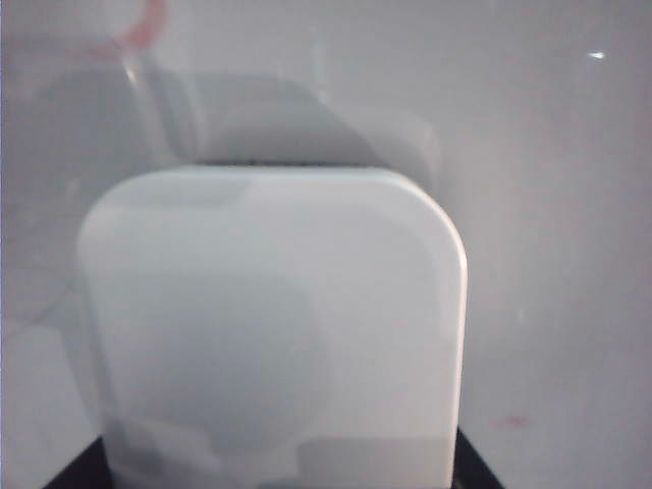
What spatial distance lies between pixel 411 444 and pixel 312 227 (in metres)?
0.044

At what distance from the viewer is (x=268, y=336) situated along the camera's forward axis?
0.080 m

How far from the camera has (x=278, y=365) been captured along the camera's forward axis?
8.2cm

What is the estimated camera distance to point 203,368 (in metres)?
0.082

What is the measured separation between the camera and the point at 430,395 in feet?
0.273

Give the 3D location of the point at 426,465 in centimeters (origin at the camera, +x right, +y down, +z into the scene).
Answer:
(1.7, 4.1, 8.5)

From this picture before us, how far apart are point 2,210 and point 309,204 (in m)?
0.101

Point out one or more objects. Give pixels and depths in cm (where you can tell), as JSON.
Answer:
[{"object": "blurred red curl", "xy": [144, 26]}, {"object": "eraser", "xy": [274, 327], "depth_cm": 8.0}]

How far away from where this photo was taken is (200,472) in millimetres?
87

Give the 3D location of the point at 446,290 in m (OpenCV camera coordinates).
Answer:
(0.019, 0.008, 0.078)

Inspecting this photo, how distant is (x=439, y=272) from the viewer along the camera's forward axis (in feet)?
0.255

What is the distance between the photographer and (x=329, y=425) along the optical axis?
0.085 metres

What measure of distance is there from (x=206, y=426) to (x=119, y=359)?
0.77 inches

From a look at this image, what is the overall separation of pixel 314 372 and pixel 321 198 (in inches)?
1.22

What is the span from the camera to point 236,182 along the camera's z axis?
76 millimetres
